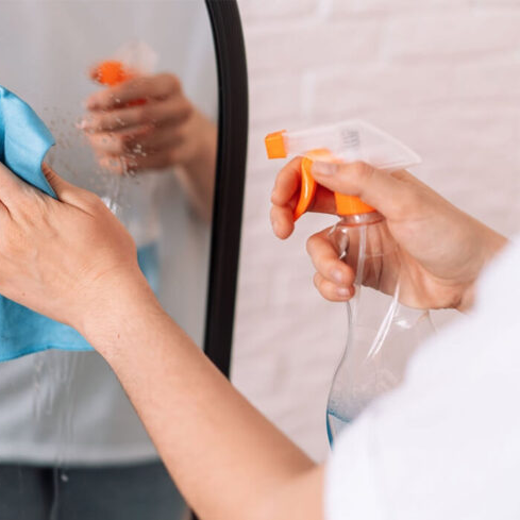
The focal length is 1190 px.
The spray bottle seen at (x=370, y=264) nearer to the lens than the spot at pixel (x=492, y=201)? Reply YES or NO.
YES.
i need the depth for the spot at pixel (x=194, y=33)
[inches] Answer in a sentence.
The distance between the lens and the spot at pixel (x=194, y=33) is 33.8 in.
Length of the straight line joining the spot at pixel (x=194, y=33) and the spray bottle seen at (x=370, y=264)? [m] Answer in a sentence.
Between the spot at pixel (x=194, y=33) and the spray bottle seen at (x=370, y=264), the distance is 0.211 m.
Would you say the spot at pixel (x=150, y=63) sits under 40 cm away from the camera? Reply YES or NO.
NO.
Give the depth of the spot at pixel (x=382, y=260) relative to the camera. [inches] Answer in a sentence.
The spot at pixel (x=382, y=260) is at a depth of 31.2 in.
